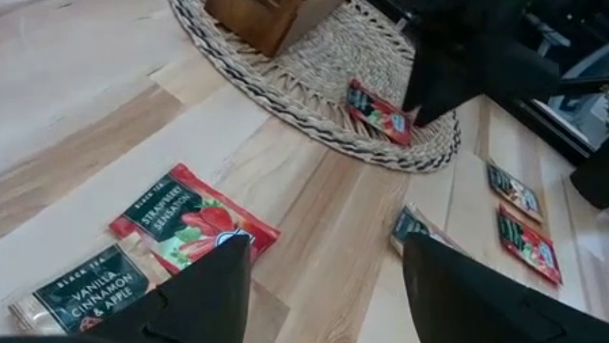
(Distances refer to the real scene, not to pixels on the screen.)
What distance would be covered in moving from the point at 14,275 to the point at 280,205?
160 mm

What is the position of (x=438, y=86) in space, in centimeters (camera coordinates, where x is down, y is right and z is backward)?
(-7.4, 11.6, -38.4)

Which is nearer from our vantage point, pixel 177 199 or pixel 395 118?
pixel 177 199

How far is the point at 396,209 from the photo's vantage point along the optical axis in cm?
36.7

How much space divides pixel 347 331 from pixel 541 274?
25.6 centimetres

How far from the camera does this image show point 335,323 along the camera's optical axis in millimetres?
259

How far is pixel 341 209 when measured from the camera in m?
0.33

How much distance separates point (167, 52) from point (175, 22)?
47 millimetres

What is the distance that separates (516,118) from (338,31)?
35.0 centimetres

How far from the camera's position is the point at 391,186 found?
0.39 m

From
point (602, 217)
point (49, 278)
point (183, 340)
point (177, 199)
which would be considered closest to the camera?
point (183, 340)

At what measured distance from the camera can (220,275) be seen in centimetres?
8.0

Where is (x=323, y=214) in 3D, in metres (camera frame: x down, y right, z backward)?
(0.031, 0.013, -0.315)

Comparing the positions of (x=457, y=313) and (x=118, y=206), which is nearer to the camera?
(x=457, y=313)

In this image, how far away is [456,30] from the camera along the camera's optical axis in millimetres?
368

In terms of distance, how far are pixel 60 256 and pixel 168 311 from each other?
16.3cm

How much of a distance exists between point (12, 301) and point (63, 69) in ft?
0.51

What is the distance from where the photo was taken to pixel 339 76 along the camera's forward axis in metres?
0.46

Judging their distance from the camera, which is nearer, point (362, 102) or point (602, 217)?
point (362, 102)

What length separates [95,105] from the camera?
26.9 centimetres

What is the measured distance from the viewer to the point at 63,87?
0.26 meters

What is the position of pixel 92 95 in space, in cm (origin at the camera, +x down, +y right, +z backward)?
(-4.8, -13.4, -27.4)

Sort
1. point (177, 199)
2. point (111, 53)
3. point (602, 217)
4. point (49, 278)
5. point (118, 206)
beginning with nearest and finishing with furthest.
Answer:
point (49, 278) → point (118, 206) → point (177, 199) → point (111, 53) → point (602, 217)
